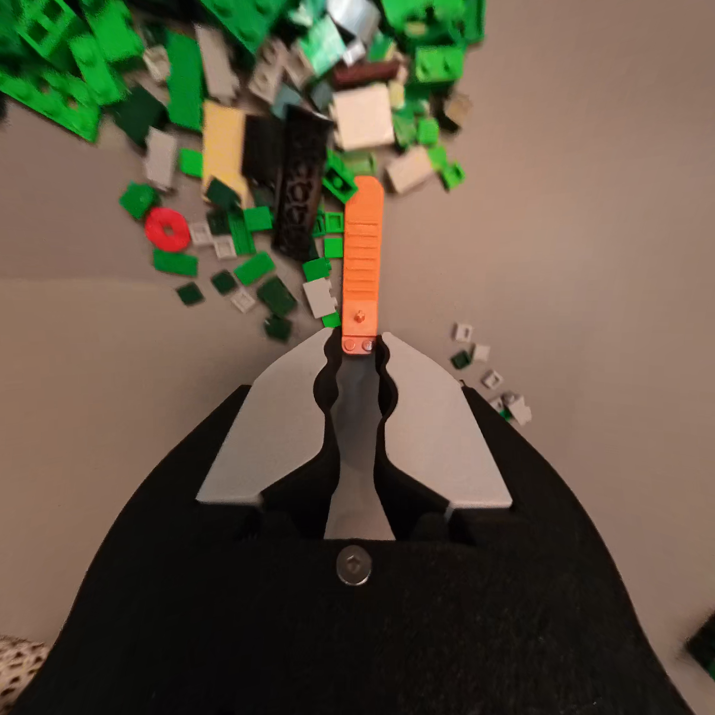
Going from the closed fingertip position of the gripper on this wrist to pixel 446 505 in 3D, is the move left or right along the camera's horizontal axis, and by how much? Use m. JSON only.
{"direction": "right", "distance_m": 0.018}

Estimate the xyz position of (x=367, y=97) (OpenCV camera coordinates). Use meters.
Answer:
(0.004, -0.093, 0.107)

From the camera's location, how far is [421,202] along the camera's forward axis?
128 millimetres

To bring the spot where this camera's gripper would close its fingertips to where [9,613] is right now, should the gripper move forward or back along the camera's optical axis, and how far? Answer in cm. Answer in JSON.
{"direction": "forward", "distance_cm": 4.3}

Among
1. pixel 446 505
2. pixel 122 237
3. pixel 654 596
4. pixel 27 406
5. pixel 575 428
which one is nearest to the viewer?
pixel 446 505

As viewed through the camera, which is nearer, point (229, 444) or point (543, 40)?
point (229, 444)

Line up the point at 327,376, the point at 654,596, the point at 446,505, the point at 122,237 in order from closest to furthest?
the point at 446,505
the point at 327,376
the point at 122,237
the point at 654,596

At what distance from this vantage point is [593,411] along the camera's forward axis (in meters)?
0.179

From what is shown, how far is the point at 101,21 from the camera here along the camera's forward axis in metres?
0.093

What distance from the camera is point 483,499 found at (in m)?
0.063

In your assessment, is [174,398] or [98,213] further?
[174,398]

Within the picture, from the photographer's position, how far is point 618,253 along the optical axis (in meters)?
0.146

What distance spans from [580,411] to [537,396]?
0.032 meters

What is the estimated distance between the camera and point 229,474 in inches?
2.66

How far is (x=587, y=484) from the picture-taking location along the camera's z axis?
0.200 m

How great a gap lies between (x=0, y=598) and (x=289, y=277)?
263 mm

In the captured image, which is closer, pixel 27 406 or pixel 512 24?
pixel 512 24

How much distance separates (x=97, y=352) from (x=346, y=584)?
5.95 inches

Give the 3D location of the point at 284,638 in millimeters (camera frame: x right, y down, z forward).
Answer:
(-10, 39, 42)

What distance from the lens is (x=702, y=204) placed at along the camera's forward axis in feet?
0.463

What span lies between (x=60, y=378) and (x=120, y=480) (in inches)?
2.42

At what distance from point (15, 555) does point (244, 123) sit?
258 mm

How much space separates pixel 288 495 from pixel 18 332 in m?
0.152

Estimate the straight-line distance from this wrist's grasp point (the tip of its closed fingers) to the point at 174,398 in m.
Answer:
0.095

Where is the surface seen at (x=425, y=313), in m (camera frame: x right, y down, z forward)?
(0.033, -0.021, 0.146)

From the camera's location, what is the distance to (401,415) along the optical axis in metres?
0.084

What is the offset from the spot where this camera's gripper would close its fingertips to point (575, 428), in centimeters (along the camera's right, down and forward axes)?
(13.2, 5.3, 3.9)
